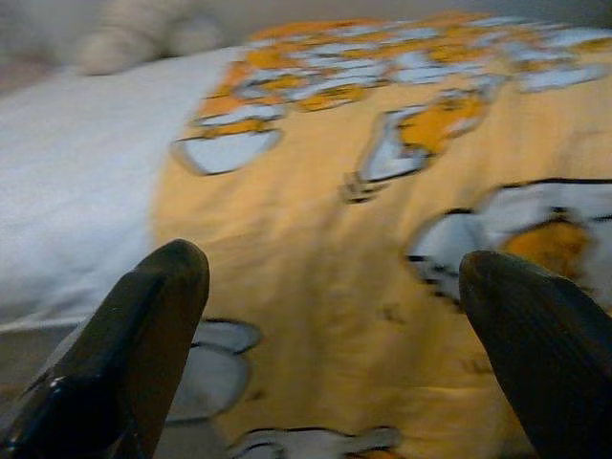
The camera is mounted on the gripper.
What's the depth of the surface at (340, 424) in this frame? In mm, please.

It's roughly 473 mm from the lens.

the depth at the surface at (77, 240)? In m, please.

Estimated at 0.447 m.

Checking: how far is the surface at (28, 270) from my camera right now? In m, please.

It's roughly 0.439 m from the lens.

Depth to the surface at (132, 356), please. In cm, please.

Somewhere near 6.0 cm.

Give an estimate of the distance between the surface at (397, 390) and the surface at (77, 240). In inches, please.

Roughly 15.7 in.

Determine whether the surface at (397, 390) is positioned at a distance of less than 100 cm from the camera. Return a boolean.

true

